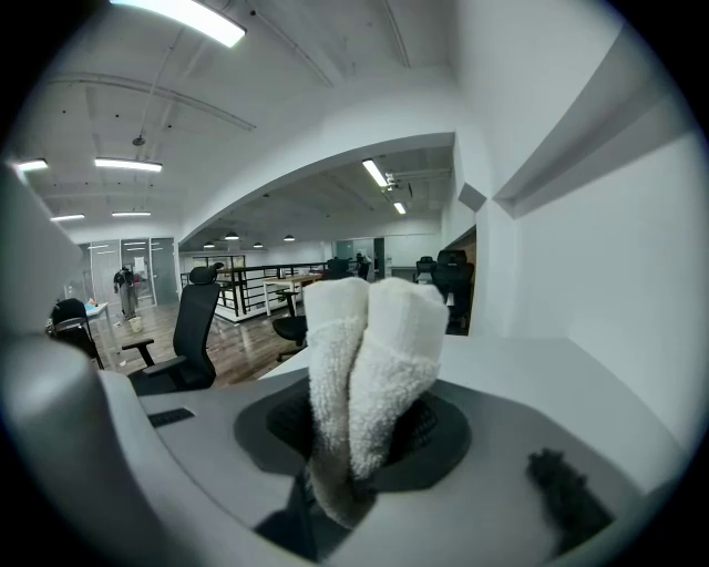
Query: What's the straight distance from the spot at [450, 297] over to the spot at [460, 291]?
[A] 0.05 meters
[B] 0.08 meters
[C] 0.24 meters
[D] 0.14 meters
Result: D
Query: Of the spot at [281, 360] and the spot at [346, 246], which lies nearer to the camera?
[A] the spot at [346, 246]
[B] the spot at [281, 360]
Result: B
Query: Please compute the straight-line distance between the spot at [394, 253] and the spot at [281, 360].
[A] 2.64 meters
[B] 4.69 meters
Result: B
Query: Which sits further from the lens, the spot at [361, 222] or the spot at [407, 136]?
[A] the spot at [361, 222]
[B] the spot at [407, 136]
Result: A
Query: Guess how far the spot at [394, 253] is from the lens.
[A] 12.93 meters
[B] 5.41 meters
[C] 3.50 meters
[D] 8.36 meters
Result: B
Query: The spot at [346, 246] and the spot at [407, 136]: distance?
[A] 4.26 meters
[B] 16.99 meters
[C] 8.50 meters
Result: A
Query: Where along the depth axis is the spot at [450, 297], counting from the camera?
[A] 3.28 meters
[B] 1.07 meters
[C] 1.87 meters
Result: C
Query: Checking: how far is the spot at [460, 291] from my camera right now?
[A] 1.83 meters
[B] 1.27 meters
Result: A
